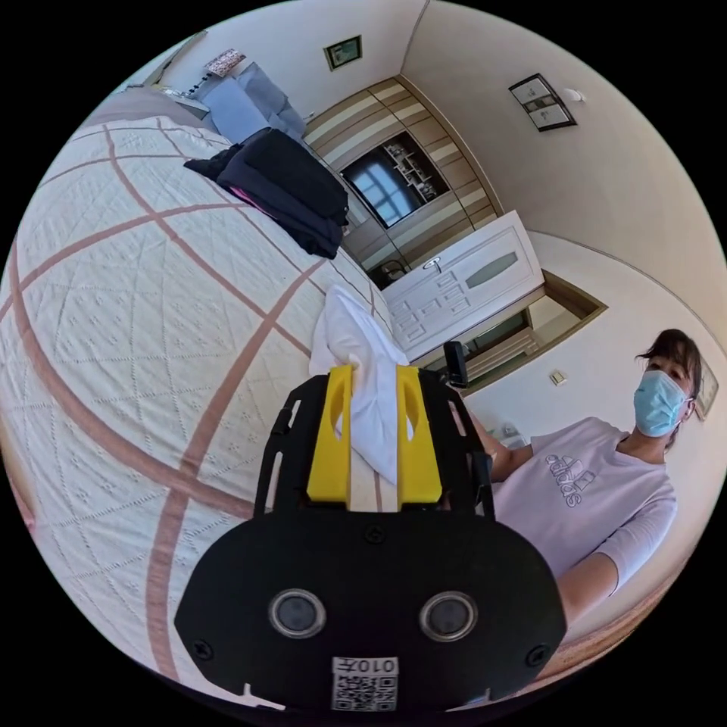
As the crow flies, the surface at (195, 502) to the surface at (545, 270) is 2.67 m.
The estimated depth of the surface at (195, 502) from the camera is 0.08 m.
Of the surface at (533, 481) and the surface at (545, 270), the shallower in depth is the surface at (533, 481).
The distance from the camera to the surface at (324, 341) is 0.26 m.
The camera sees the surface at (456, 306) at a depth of 1.93 m.
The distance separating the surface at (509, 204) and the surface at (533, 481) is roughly 3.52 m.
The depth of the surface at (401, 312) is 2.02 m.
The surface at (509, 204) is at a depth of 2.02 m.
